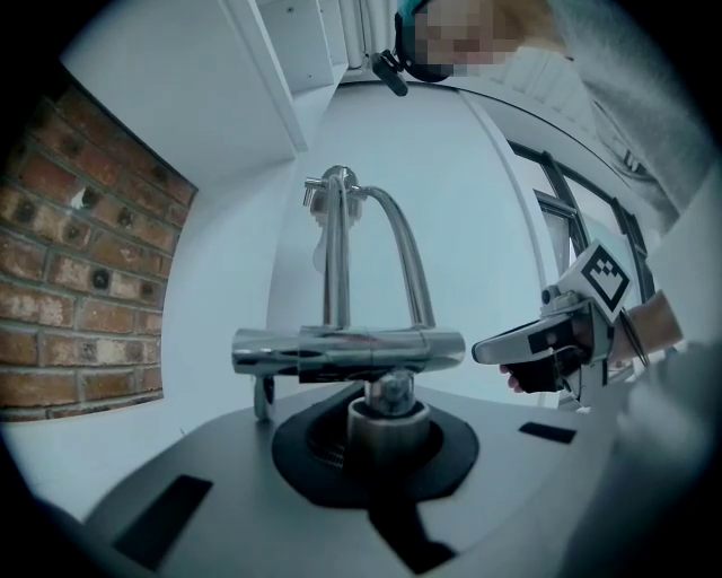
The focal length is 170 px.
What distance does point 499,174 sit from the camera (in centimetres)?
54.4

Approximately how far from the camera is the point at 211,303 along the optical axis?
0.189 metres

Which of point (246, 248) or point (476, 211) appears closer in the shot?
point (246, 248)

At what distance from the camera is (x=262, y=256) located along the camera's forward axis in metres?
0.193

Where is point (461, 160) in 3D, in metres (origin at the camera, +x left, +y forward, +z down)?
(-0.428, 0.567, -0.564)

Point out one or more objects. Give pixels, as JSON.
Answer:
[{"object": "chrome crossbar", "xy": [349, 347]}]

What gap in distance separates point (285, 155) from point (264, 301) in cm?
22.4

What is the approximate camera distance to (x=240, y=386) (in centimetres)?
16.6

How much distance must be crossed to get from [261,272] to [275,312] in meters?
0.368

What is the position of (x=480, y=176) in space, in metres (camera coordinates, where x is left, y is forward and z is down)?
(-0.488, 0.547, -0.478)

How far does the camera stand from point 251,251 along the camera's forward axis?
7.70 inches

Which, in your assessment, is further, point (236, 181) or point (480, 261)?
point (480, 261)

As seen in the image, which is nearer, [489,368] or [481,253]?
[489,368]

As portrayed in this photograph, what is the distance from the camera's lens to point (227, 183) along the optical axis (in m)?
0.228

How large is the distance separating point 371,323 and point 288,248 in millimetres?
371

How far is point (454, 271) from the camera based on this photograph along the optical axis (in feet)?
1.609

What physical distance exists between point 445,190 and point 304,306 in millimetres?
646

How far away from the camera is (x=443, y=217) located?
52.5 centimetres
